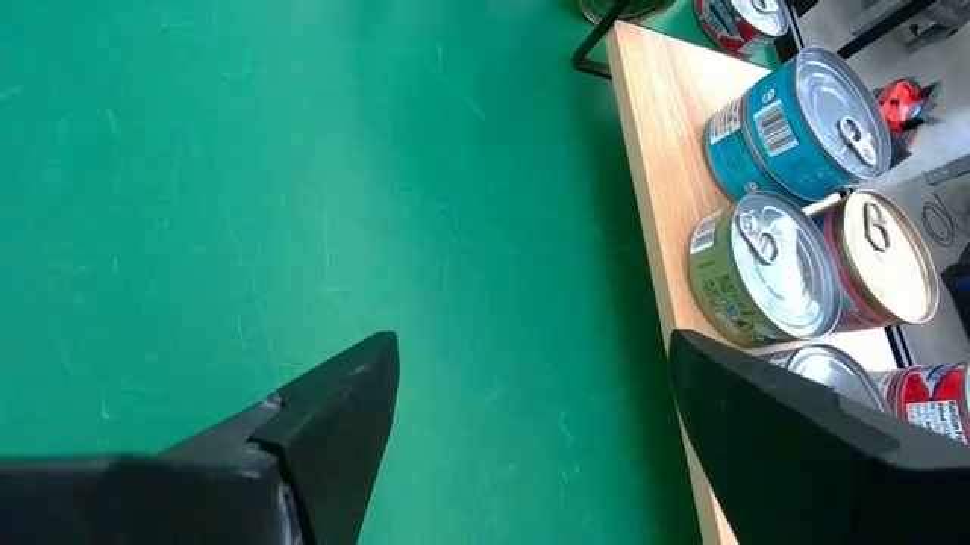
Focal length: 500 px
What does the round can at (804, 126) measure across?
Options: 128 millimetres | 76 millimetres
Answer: 76 millimetres
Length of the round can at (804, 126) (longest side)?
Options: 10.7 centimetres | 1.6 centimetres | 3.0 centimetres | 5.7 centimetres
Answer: 10.7 centimetres
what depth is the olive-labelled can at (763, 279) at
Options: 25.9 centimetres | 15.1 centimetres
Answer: 25.9 centimetres
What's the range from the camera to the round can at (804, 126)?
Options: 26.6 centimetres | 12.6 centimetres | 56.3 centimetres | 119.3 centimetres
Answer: 26.6 centimetres
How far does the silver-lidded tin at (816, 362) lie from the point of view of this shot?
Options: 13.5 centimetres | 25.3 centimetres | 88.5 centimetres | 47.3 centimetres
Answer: 25.3 centimetres
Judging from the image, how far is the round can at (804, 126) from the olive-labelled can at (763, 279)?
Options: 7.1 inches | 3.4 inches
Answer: 3.4 inches
